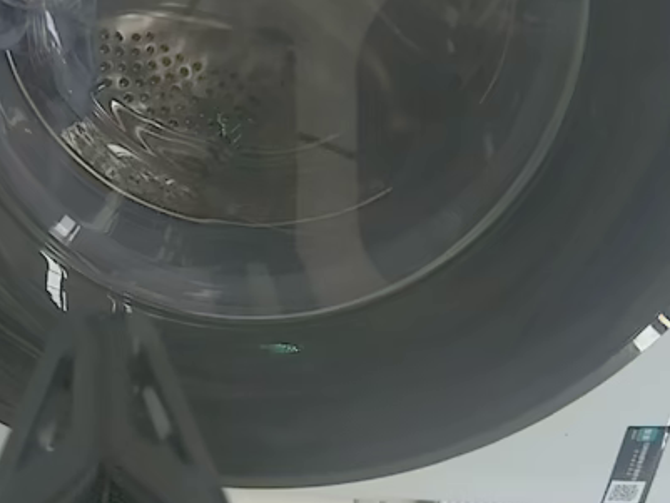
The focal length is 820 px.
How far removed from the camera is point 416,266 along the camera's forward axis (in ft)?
1.383

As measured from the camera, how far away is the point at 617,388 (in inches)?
18.83

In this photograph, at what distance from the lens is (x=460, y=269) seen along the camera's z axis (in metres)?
0.419

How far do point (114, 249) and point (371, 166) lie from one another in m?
0.142

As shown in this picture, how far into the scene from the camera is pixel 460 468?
512 mm

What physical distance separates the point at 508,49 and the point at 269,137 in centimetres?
11.7

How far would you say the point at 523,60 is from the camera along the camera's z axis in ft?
1.249

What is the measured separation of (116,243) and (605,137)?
240 millimetres

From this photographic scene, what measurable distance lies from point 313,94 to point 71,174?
13.7cm

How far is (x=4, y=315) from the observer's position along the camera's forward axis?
1.293ft

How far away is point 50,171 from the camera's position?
1.375 feet

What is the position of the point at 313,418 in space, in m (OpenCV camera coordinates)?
(-0.013, 0.086, 0.435)

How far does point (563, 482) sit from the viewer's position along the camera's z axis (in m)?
0.517

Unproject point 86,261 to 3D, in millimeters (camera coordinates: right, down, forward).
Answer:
(-130, 7, 420)

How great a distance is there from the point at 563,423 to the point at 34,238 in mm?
301

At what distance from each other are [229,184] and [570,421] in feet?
0.731

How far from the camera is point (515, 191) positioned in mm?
404

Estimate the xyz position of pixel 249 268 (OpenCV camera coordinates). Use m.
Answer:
(-0.045, 0.010, 0.442)
